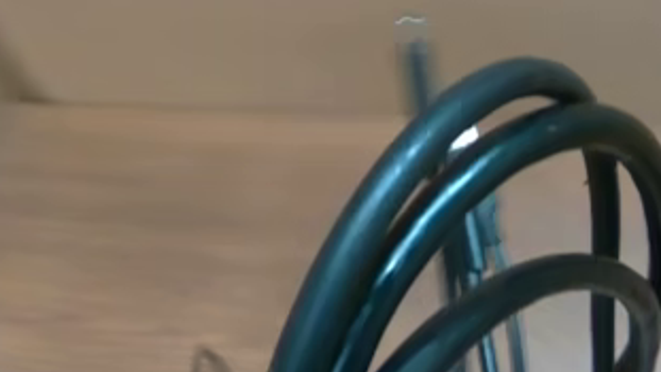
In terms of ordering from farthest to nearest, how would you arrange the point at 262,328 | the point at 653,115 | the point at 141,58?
the point at 141,58 → the point at 653,115 → the point at 262,328

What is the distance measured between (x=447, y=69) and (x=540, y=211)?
153 millimetres

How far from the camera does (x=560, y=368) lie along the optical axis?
52.7 centimetres

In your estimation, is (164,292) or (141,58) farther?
(141,58)

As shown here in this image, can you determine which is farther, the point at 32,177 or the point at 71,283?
the point at 32,177

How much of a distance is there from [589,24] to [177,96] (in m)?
0.42

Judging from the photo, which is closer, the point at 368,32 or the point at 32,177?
the point at 368,32

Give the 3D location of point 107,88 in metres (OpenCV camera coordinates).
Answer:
(-0.251, -0.110, 0.763)

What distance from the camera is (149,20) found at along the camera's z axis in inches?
26.05

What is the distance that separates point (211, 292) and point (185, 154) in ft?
0.55

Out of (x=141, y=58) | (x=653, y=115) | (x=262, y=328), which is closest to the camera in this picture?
(x=262, y=328)

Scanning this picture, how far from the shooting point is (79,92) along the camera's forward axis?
2.565ft

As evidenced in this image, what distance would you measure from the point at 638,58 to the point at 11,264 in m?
0.61

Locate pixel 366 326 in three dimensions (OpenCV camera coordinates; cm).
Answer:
(0.4, 1.6, 8.0)

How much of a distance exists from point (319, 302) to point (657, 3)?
0.55 meters

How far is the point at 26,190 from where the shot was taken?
73.2 centimetres

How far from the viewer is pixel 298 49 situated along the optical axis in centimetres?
65.6

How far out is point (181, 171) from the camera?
708 millimetres

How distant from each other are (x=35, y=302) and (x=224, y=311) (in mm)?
194

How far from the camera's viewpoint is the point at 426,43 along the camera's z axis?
62.0 cm

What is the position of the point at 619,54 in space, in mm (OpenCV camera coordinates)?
(241, -110, 590)

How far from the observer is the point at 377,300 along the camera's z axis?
0.08 meters

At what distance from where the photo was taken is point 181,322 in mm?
608
